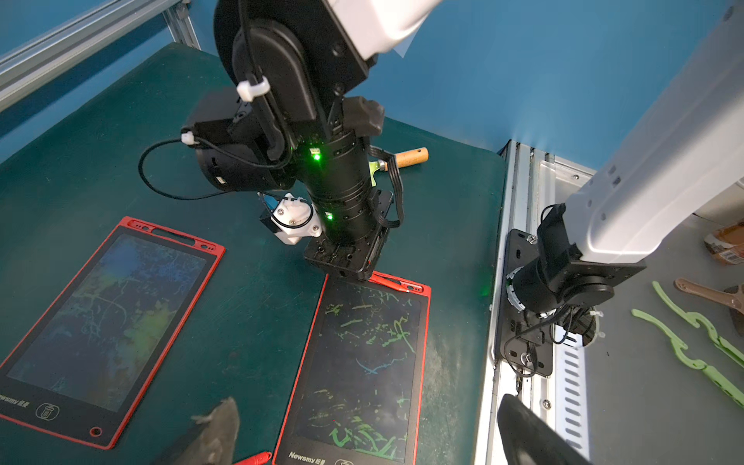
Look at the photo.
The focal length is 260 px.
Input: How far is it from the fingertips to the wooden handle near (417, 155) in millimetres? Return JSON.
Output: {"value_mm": 408}
